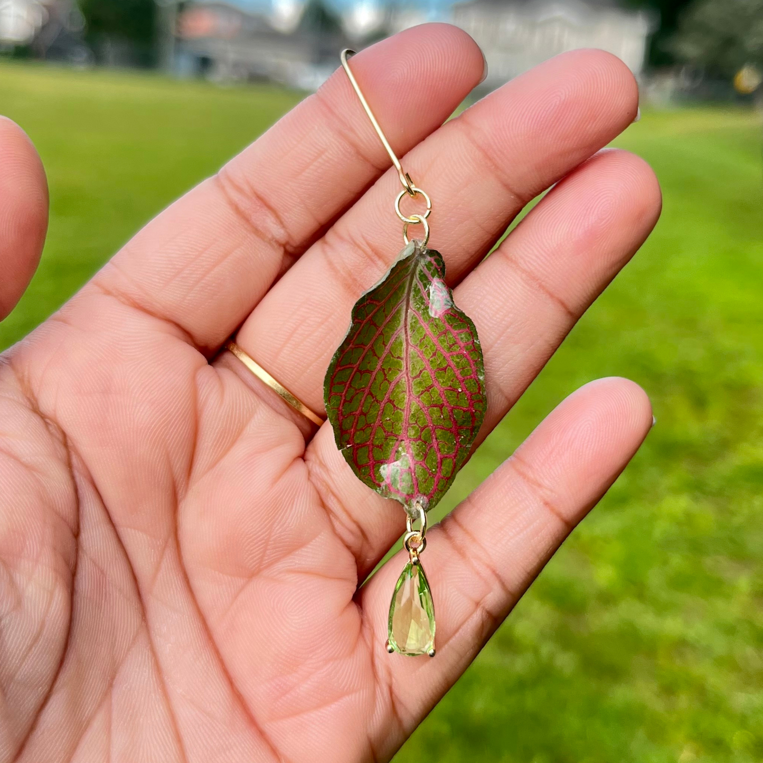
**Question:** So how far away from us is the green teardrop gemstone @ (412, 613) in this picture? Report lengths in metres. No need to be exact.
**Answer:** Approx. 0.15 metres

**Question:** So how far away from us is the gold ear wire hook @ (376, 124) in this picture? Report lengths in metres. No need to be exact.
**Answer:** Approx. 0.17 metres

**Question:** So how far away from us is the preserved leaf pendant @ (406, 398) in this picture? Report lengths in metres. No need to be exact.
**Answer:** Approx. 0.17 metres

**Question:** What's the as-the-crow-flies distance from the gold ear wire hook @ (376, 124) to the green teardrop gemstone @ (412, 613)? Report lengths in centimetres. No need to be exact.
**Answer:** Approx. 8 centimetres

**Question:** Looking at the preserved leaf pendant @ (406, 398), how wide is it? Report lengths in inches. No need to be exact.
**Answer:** Approx. 1 inch

